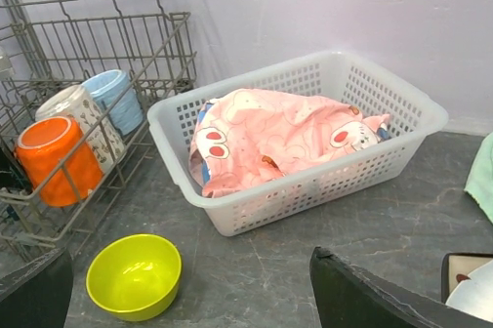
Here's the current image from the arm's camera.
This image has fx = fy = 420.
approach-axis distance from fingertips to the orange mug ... 0.294 m.
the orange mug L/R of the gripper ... Left.
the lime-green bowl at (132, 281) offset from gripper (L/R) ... 0.078 m to the left.
